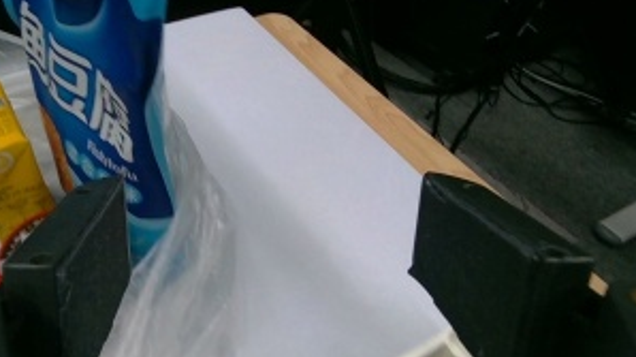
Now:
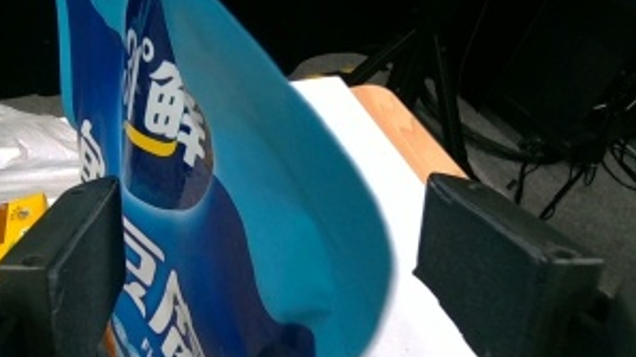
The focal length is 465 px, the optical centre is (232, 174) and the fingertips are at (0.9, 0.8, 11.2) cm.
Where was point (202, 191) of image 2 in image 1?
out of view
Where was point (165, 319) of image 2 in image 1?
[99, 113]
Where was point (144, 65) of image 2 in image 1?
out of view
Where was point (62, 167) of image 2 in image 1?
[12, 73]
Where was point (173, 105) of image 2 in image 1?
out of view
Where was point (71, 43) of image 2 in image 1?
out of view
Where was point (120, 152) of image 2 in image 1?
[53, 6]
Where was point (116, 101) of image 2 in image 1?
out of view
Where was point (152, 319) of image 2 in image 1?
[91, 121]
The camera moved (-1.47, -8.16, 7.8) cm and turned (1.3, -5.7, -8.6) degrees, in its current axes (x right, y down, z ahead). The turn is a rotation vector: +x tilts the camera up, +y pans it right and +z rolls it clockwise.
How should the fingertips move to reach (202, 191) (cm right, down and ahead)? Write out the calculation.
Same point in image 1: out of view, so can't triangulate
Estimated depth ≈ 11.8 cm
Right of the camera = (x − centre x) × depth ÷ focal length = (202 − 232) × 11.8 ÷ 465 = -0.8 cm
Down from the camera = (y − centre y) × depth ÷ focal length = (191 − 174) × 11.8 ÷ 465 = 0.4 cm
Offset = (right, down, depth) − fingertips = (-0.8, 0.4, 11.8) − (0.9, 0.8, 11.2) = (-1.7, -0.4, 0.6) cm
If I closed now, would that point be between the fingertips? maybe
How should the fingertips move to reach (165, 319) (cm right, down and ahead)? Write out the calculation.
Same point in image 1: (99, 113)
Lens distortion: small
Without the rotation = (99, 113) rotated by (-1.3, 5.7, 8.6) degrees = (157, 110)
Disparity in y = 110 − 319 = -209 px
Pixels from centre = 110 − 174 = -64 px
Depth = (focal length × move down − pixels from centre × move ahead) ÷ disparity = (465 × (-8.16) − (-64) × 7.8) ÷ (-209) = (-3794.4 − (-499.2)) ÷ (-209) = -3295.2 ÷ (-209) = 15.8 cm
Right of the camera = (x − centre x) × depth ÷ focal length = (165 − 232) × 15.8 ÷ 465 = -2.3 cm
Down from the camera = (y − centre y) × depth ÷ focal length = (319 − 174) × 15.8 ÷ 465 = 4.9 cm
Offset = (right, down, depth) − fingertips = (-2.3, 4.9, 15.8) − (0.9, 0.8, 11.2) = (-3.2, 4.1, 4.6) cm
If I closed now, would that point be between the fingertips? no
